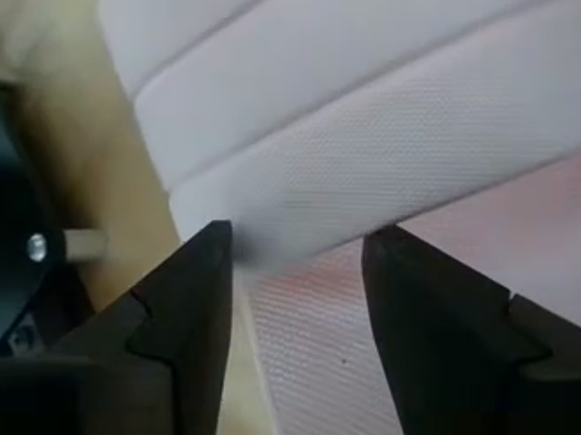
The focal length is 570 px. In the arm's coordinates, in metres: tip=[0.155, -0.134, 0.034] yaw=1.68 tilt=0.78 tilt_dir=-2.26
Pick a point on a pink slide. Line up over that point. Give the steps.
Pink slide: pixel (381, 55)
Where the gripper would land: (300, 242)
Gap right in the picture: about 0.019 m
Gap up in the picture: about 0.035 m
Picture right, in the arm's axes = (cos(yaw), sin(yaw)) = (cos(1.68), sin(1.68)) = (-0.109, 0.994)
Picture up, in the arm's axes = (-sin(yaw), cos(yaw)) = (-0.994, -0.109)
Move = gap right * picture right + gap up * picture up = 0.019 * (-0.109, 0.994) + 0.035 * (-0.994, -0.109) = (-0.037, 0.015) m
Target = tip + move = (0.155, -0.134) + (-0.037, 0.015) = (0.118, -0.119) m
Length of the move = sqrt((-0.037)^2 + 0.015^2) = 0.040 m
Lined up to begin with (within 0.02 m)? 0.040 >= 0.02, so no
